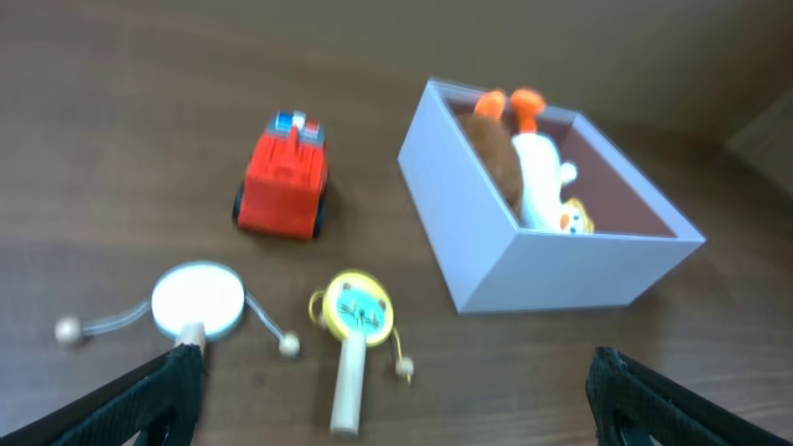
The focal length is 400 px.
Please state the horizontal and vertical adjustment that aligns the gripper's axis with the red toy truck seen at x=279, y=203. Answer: The in-plane displacement from the gripper axis to the red toy truck seen at x=279, y=203 amounts to 7.7 cm to the left and 3.2 cm down.
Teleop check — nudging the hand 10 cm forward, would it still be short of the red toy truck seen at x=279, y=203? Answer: Yes.
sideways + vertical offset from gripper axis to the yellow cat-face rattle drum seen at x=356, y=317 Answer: Aligning the claw with the yellow cat-face rattle drum seen at x=356, y=317 in gripper coordinates takes 2.6 cm to the left and 9.3 cm down.
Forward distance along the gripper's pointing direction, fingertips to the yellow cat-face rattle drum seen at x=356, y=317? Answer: The yellow cat-face rattle drum seen at x=356, y=317: 13.2 cm.
